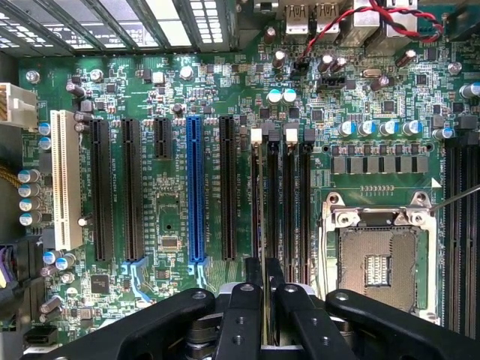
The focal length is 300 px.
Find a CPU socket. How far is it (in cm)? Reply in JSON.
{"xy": [379, 262], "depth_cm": 19.0}
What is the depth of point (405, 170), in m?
0.184
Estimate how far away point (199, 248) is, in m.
0.186
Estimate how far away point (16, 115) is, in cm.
17.2
